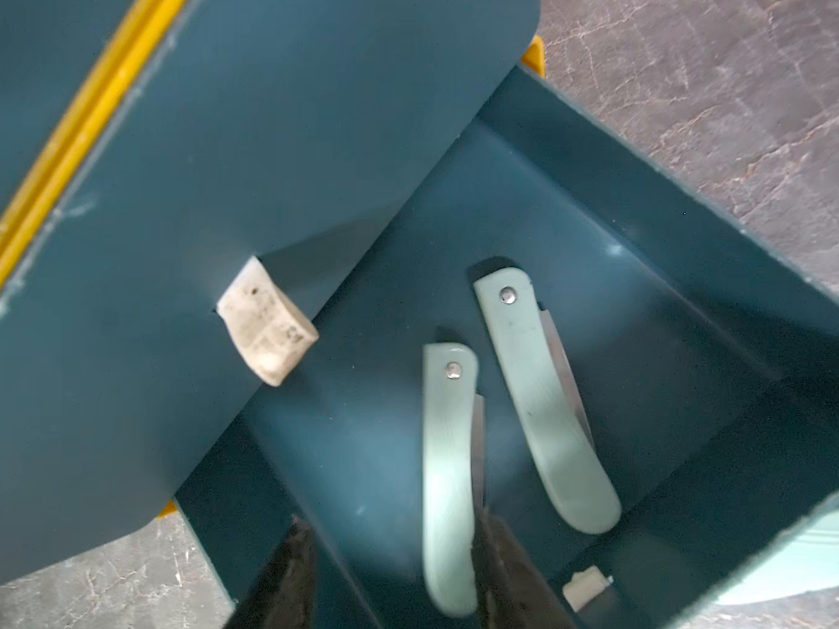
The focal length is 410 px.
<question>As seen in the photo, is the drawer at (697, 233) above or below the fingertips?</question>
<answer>Above.</answer>
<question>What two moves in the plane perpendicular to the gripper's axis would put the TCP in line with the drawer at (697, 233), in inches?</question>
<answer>Right by 3.3in / up by 2.2in.</answer>
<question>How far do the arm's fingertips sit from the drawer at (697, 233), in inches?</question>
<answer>4.4in.</answer>
